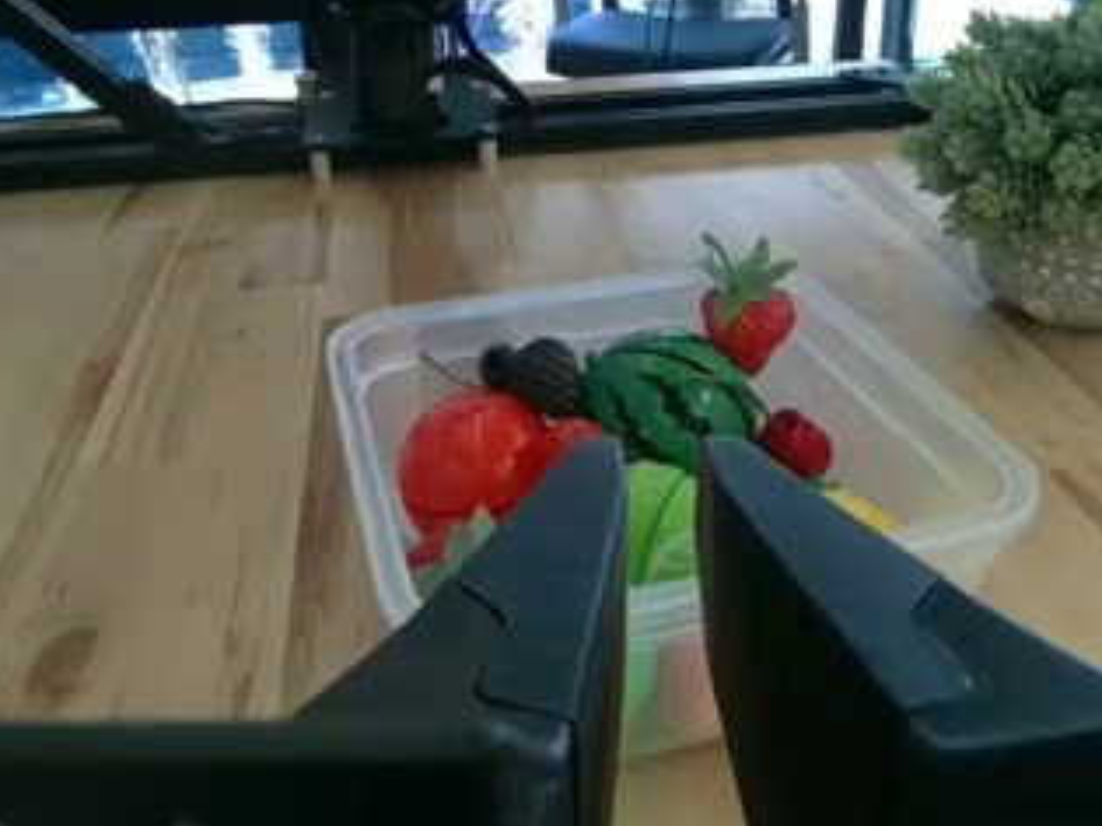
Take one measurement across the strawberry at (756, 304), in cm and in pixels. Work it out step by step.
Actual size ~ 3.1 cm
Endpoints: (704, 304), (792, 304)
Size in the image = 792 - 704 = 88 px
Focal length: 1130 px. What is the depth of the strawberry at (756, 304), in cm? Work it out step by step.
Distance from the camera = focal length * actual size / size in the image = 1130 * 3.1 / 88 = 39.8 cm
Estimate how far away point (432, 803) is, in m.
0.04
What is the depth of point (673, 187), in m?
0.75
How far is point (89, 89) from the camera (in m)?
0.73
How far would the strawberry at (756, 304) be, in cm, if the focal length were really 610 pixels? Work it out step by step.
Distance from the camera = focal length * actual size / size in the image = 610 * 3.1 / 88 = 21.5 cm
